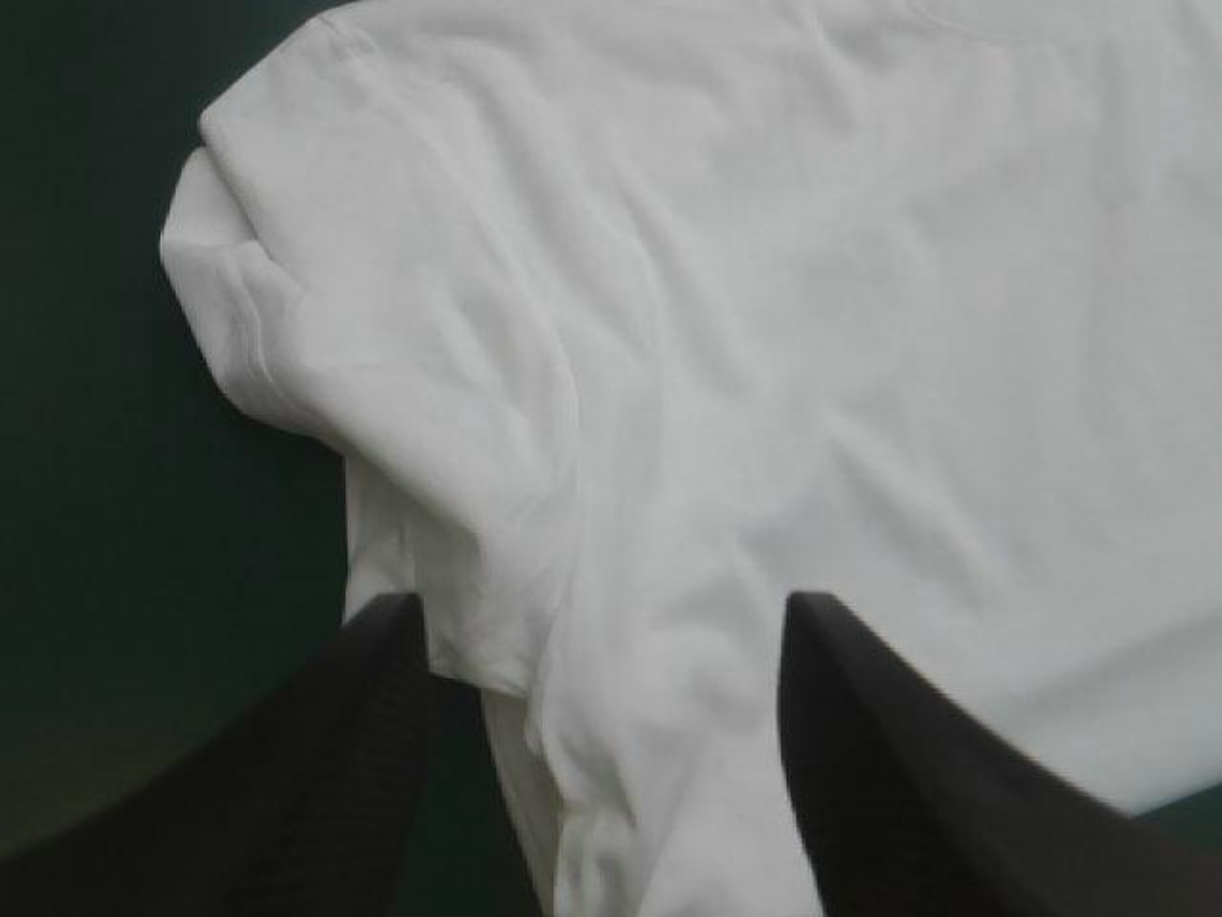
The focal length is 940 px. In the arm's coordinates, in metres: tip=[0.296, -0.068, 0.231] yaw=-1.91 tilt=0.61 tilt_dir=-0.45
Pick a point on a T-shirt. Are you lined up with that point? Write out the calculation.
T-shirt: pixel (804, 344)
Where the gripper would land if it went straight down: (575, 652)
Gap right in the image ≈ 0.073 m
Gap up in the image ≈ 0.088 m
Image right, in the arm's axes = (cos(yaw), sin(yaw)) = (cos(-1.91), sin(-1.91)) = (-0.333, -0.943)
Image up, in the arm's axes = (-sin(yaw), cos(yaw)) = (0.943, -0.333)
Move = gap right * image right + gap up * image up = 0.073 * (-0.333, -0.943) + 0.088 * (0.943, -0.333) = (0.059, -0.098) m
New position = tip + move = (0.296, -0.068) + (0.059, -0.098) = (0.355, -0.166) m
Distance to move = sqrt(0.059^2 + (-0.098)^2) = 0.114 m
Lined up (within 0.02 m)? 0.114 >= 0.02, so no
